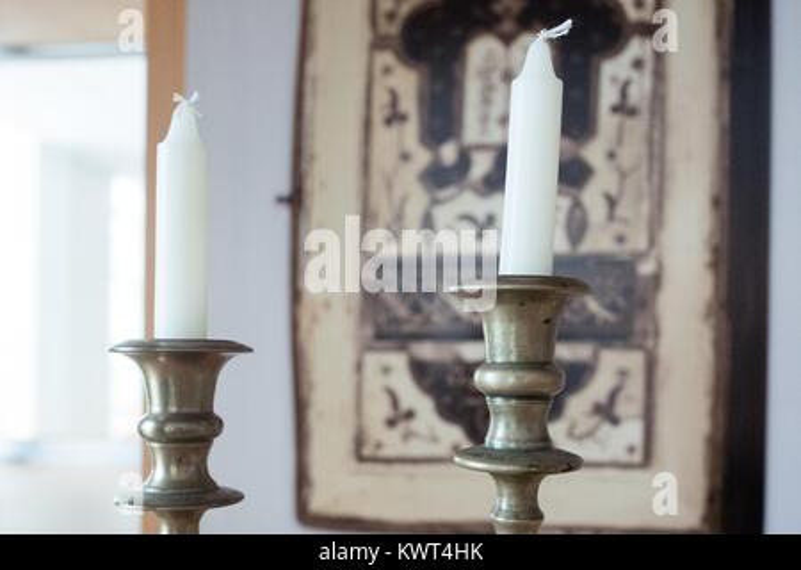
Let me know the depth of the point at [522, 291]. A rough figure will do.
Looks like 0.49 m.
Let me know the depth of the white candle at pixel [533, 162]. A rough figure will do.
Looks like 0.50 m.
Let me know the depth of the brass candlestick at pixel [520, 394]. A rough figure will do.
Looks like 0.49 m.
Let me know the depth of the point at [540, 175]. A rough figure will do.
Looks like 0.50 m.
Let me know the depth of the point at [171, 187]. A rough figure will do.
Looks like 0.55 m.
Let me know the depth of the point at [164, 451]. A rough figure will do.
Looks like 0.54 m.
